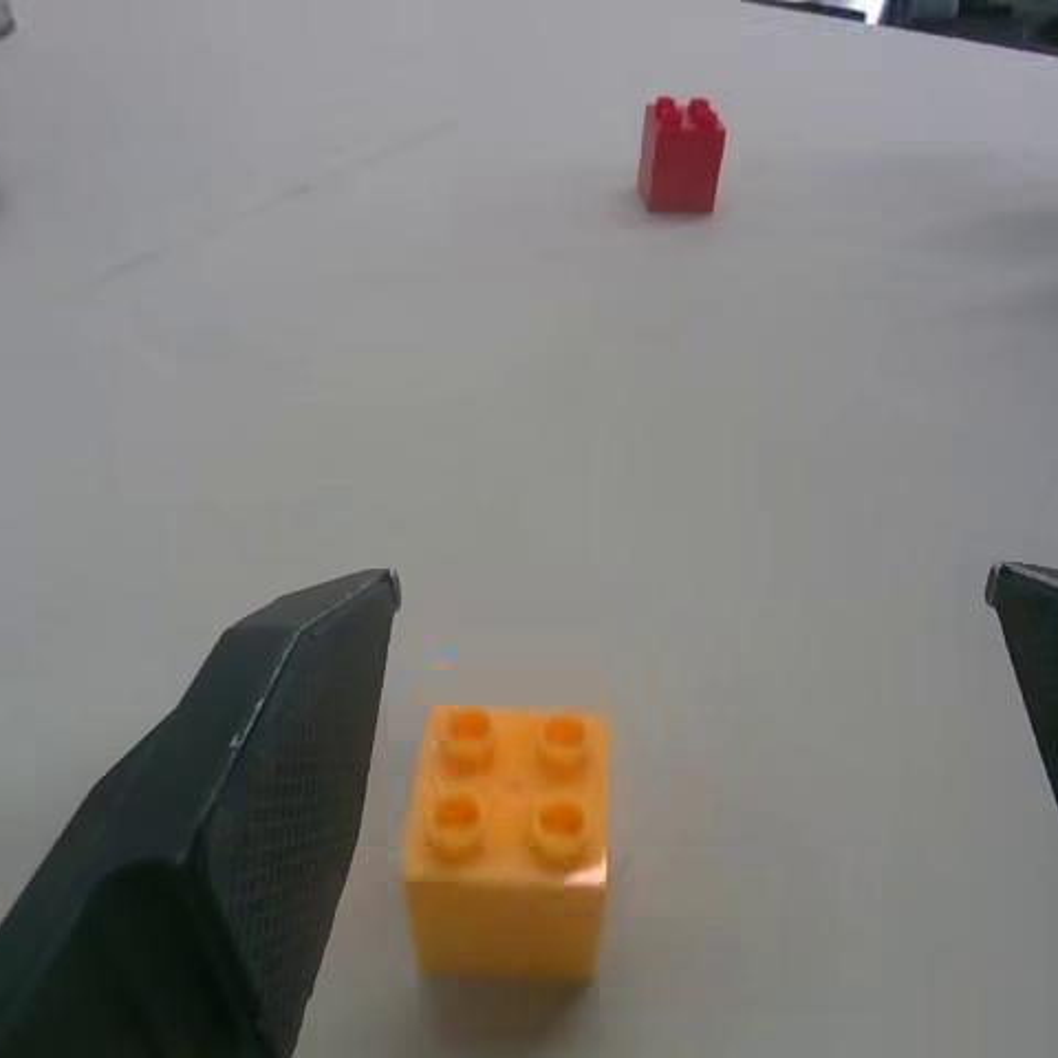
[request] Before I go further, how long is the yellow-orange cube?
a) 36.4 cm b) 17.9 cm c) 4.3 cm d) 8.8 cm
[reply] c
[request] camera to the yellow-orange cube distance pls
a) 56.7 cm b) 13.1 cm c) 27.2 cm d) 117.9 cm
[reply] b
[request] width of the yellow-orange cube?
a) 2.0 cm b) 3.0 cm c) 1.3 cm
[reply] b
